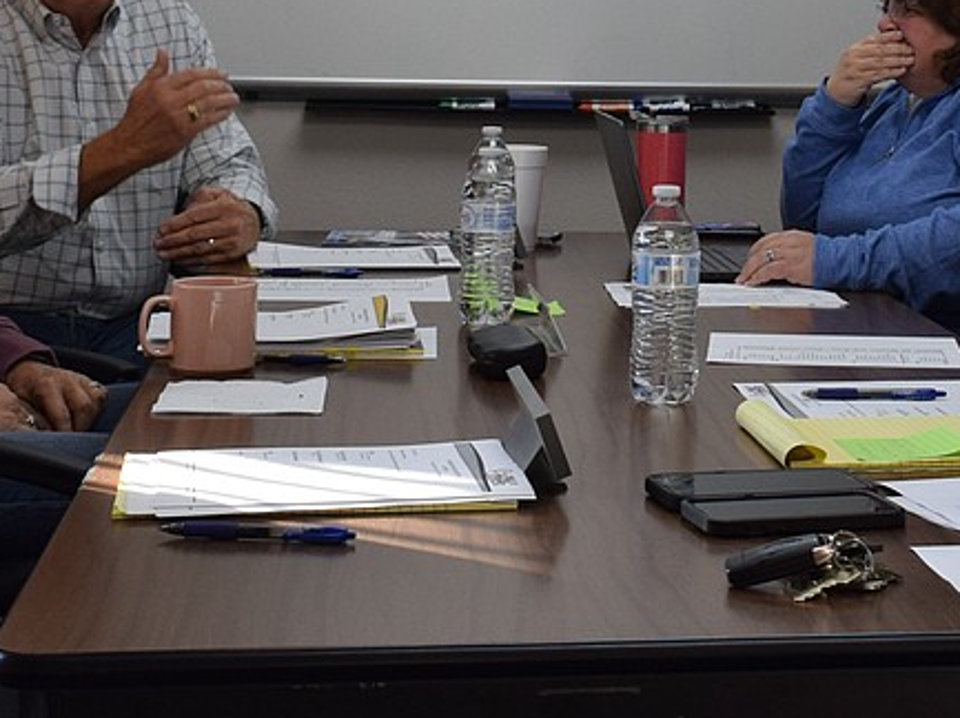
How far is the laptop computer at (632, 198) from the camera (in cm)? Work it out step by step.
Edges: (619, 109), (721, 281)
Actual span ≈ 31.4 cm
Span in the image = √((721 - 619)² + (281 - 109)²) = 200 px
Focal length ≈ 1780 px
Depth = focal length · actual span / span in the image = 1780 · 31.4 / 200 = 279.5 cm
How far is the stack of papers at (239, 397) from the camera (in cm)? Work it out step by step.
Edges: (154, 399), (326, 395)
Actual span ≈ 16.2 cm
Span in the image = √((326 - 154)² + (399 - 395)²) = 172 px
Depth = focal length · actual span / span in the image = 1780 · 16.2 / 172 = 167.7 cm
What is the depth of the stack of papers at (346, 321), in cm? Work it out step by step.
Edges: (256, 331), (413, 312)
Actual span ≈ 17.9 cm
Span in the image = √((413 - 256)² + (331 - 312)²) = 158 px
Depth = focal length · actual span / span in the image = 1780 · 17.9 / 158 = 201.7 cm
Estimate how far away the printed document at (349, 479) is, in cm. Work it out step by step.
Edges: (115, 487), (525, 474)
Actual span ≈ 31.5 cm
Span in the image = √((525 - 115)² + (487 - 474)²) = 410 px
Depth = focal length · actual span / span in the image = 1780 · 31.5 / 410 = 136.8 cm
